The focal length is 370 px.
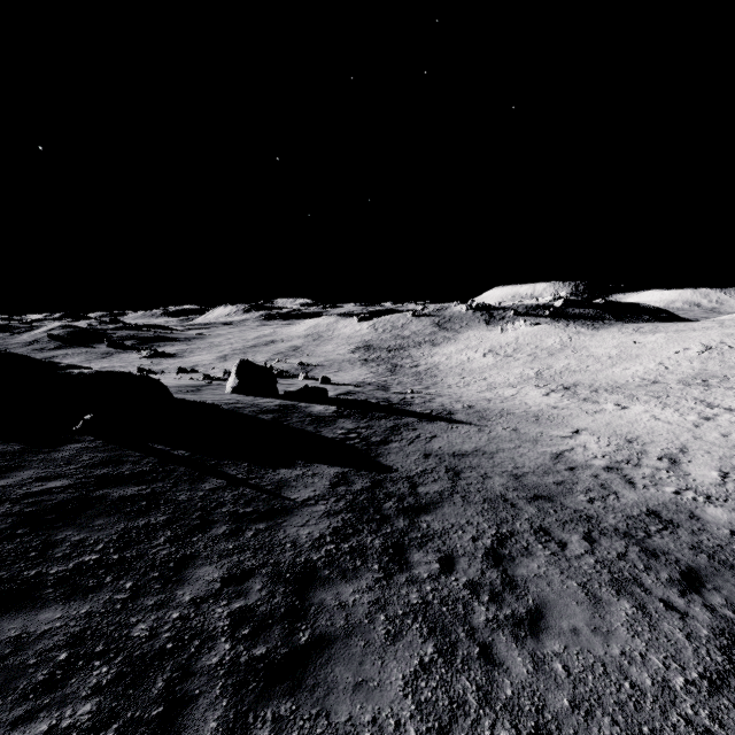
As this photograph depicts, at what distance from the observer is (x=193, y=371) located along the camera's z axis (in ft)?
226

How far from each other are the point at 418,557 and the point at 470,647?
2.28 m

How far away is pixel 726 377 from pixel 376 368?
142 feet

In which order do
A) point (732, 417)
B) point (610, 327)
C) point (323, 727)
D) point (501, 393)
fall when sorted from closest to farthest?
point (323, 727) → point (732, 417) → point (501, 393) → point (610, 327)

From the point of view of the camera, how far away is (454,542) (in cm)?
854

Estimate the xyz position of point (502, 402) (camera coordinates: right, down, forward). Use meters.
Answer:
(10.79, 2.80, 29.38)

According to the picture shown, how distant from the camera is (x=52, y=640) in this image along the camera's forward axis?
4621 mm

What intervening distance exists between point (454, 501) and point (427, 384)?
35.9 metres

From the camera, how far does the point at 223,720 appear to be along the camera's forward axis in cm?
402

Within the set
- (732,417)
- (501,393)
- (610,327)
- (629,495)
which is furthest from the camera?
(610,327)

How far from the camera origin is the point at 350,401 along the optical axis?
26609 mm

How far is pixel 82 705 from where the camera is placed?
3.93m

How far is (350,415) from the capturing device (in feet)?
69.5

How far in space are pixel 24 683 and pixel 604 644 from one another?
7.84 m

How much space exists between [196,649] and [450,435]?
1499 cm

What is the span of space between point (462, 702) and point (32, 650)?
5.31 metres

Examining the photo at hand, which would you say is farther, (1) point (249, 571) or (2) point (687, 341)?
(2) point (687, 341)

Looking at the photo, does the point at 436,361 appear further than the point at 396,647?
Yes

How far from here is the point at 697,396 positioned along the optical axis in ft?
82.0

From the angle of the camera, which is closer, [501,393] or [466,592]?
[466,592]

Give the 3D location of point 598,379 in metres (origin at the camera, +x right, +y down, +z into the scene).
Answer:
(23.89, 1.24, 37.94)

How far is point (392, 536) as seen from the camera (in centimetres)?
846

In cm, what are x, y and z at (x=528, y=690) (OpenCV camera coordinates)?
(216, 433, 492)
